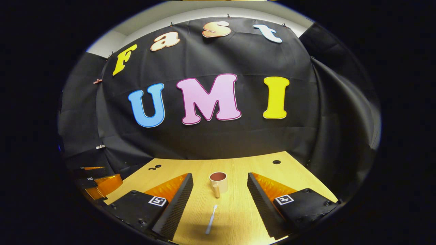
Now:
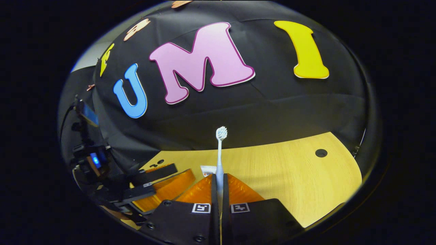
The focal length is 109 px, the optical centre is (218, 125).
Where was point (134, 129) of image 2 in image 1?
[136, 135]
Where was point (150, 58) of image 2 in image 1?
[178, 85]
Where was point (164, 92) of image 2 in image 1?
[183, 115]
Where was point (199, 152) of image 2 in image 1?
[191, 161]
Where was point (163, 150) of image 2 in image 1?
[156, 157]
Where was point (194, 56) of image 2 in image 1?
[210, 97]
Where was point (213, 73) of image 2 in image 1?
[218, 111]
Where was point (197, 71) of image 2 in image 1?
[209, 107]
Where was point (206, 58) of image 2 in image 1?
[217, 100]
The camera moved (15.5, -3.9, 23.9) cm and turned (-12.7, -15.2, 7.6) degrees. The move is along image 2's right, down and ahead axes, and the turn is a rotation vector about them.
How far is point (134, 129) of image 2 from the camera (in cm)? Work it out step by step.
Match in image 1: (136, 135)
Lens distortion: too large to triangulate
Estimated depth: about 58.9 cm
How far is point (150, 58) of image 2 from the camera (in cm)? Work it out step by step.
Match in image 1: (178, 85)
Lens distortion: too large to triangulate
Estimated depth: about 30.4 cm
